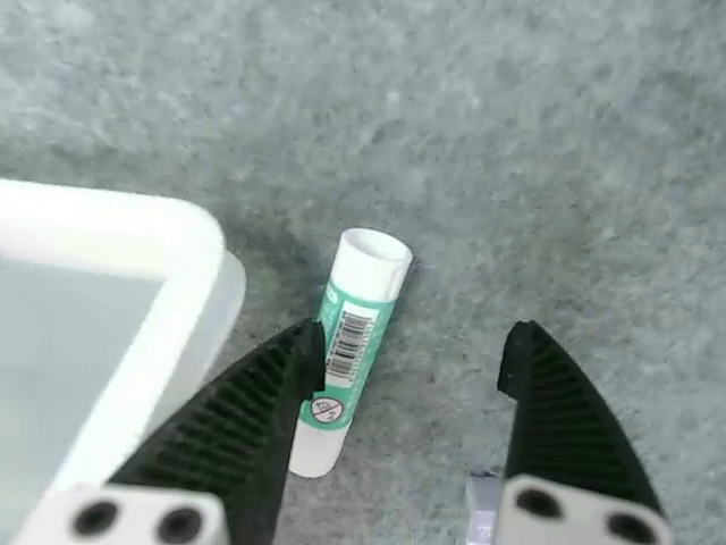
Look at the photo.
Give me the depth of the spot at (478, 237).
A. 138mm
B. 269mm
-> A. 138mm
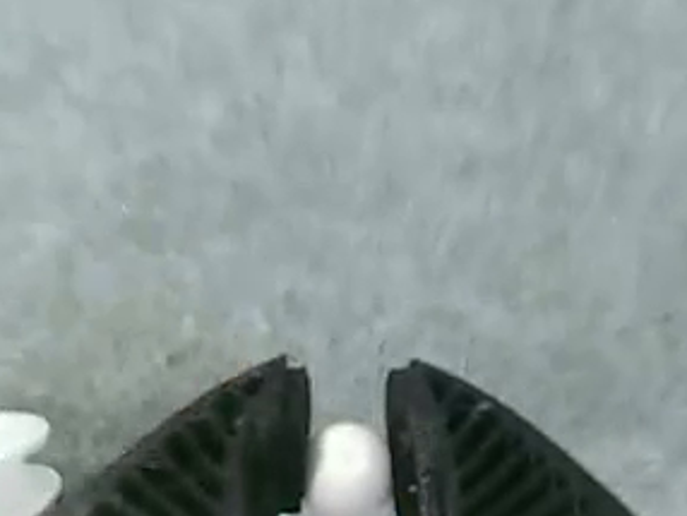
Give me the depth of the pen at (325, 505).
A. 141mm
B. 67mm
-> A. 141mm
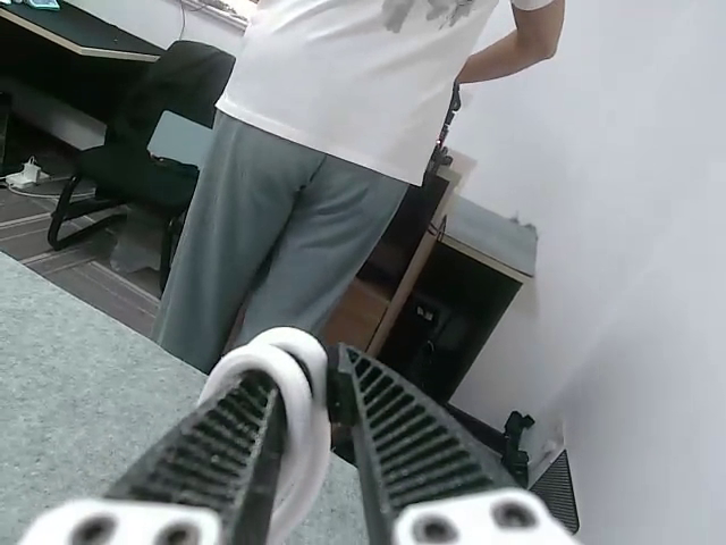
Give me the depth of the spot at (614, 476).
A. 1037mm
B. 1610mm
-> A. 1037mm
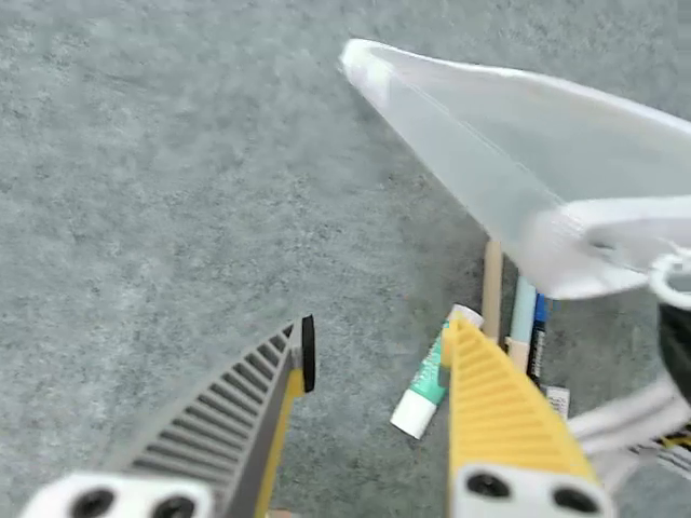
Give me the depth of the blue pen at (526, 313).
A. 509mm
B. 303mm
-> B. 303mm
